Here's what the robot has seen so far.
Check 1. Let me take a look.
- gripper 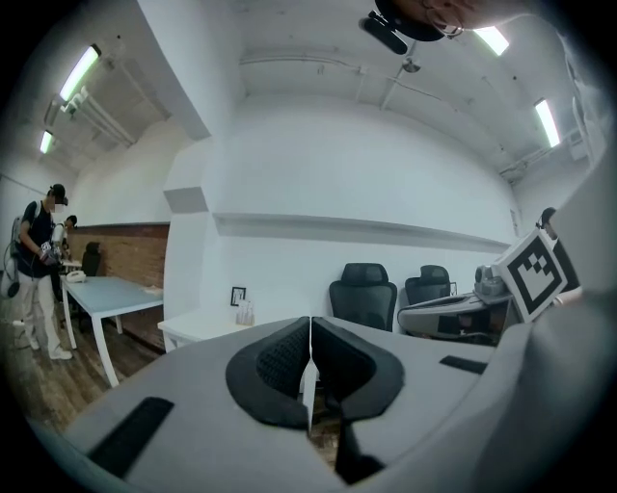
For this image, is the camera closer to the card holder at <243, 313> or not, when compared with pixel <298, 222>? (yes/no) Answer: Yes
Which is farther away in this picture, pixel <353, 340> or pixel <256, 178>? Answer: Pixel <256, 178>
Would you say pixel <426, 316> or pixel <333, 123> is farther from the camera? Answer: Pixel <333, 123>
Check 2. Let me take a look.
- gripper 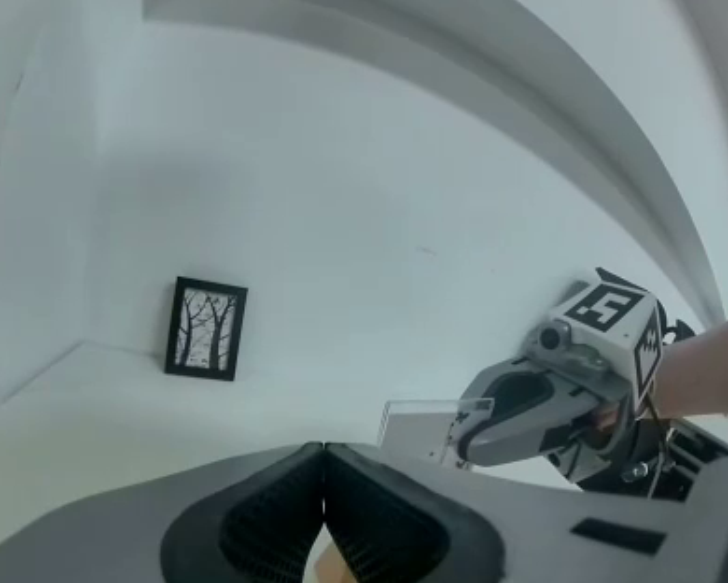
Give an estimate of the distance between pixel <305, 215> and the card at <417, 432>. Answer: 14.6 inches
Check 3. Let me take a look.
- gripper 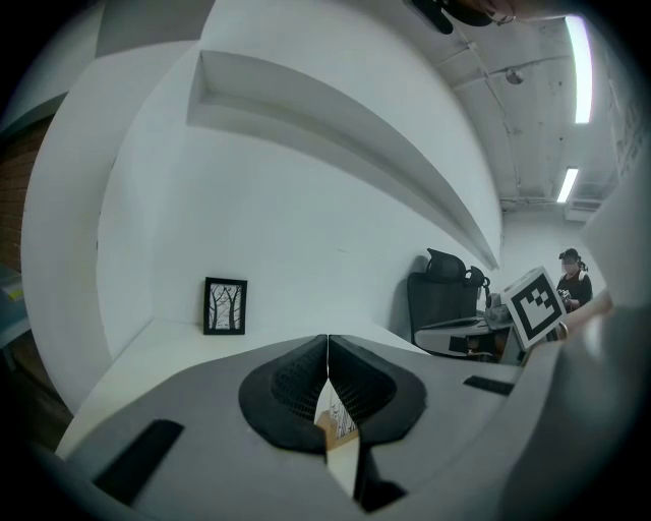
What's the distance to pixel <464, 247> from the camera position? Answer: 47.5 inches
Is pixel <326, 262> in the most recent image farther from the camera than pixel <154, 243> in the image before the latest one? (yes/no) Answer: Yes
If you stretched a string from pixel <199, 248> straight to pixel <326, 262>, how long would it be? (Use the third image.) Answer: 15.0 inches
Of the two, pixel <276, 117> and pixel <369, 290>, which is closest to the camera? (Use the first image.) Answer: Pixel <369, 290>
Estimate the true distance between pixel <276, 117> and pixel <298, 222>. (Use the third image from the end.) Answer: 45.6 inches
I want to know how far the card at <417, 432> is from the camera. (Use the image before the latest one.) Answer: 6.1 inches
